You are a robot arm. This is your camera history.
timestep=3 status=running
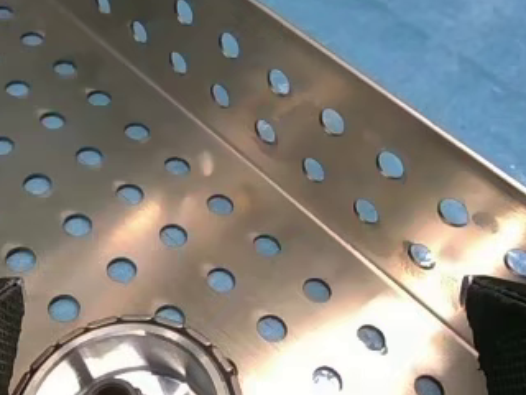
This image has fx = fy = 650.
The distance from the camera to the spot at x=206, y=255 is 15.7 cm.
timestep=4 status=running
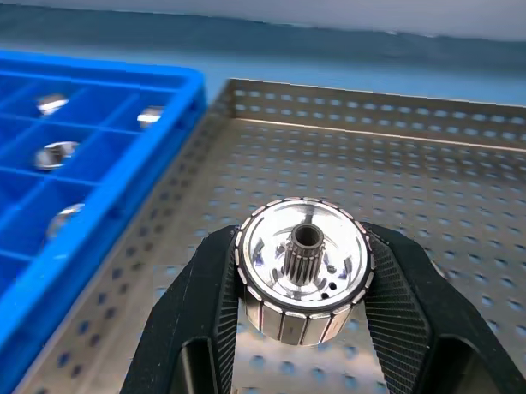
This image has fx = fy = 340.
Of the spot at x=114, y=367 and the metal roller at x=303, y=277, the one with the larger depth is the spot at x=114, y=367.
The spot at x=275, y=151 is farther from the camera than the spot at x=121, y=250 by 12.4 cm.
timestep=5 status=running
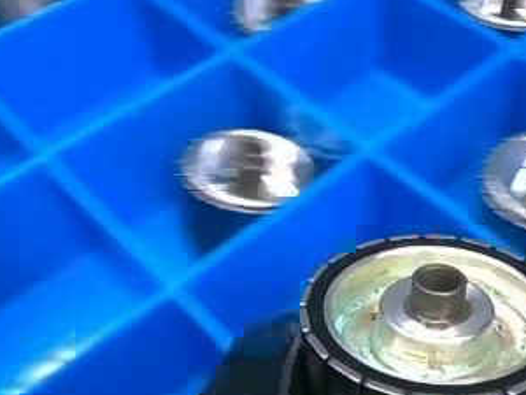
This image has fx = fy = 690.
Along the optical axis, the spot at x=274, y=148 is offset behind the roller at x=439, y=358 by 11.0 cm.
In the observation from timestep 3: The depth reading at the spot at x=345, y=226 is 16.5 cm.
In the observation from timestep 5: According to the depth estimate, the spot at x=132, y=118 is 18.2 cm from the camera.
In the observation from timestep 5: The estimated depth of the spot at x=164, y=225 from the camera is 19.9 cm.
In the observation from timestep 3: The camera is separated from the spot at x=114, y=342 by 11.2 cm.
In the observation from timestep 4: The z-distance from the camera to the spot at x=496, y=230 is 25.7 cm.
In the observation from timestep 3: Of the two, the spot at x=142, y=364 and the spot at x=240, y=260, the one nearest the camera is the spot at x=142, y=364.
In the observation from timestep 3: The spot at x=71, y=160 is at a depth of 16.8 cm.
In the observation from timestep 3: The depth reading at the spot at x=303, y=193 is 17.0 cm.
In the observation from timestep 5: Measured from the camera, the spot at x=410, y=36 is 21.6 cm away.
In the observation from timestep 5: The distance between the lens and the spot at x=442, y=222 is 15.8 cm.
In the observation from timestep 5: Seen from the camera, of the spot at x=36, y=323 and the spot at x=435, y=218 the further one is the spot at x=36, y=323.
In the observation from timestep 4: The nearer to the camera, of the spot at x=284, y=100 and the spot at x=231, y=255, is the spot at x=231, y=255.
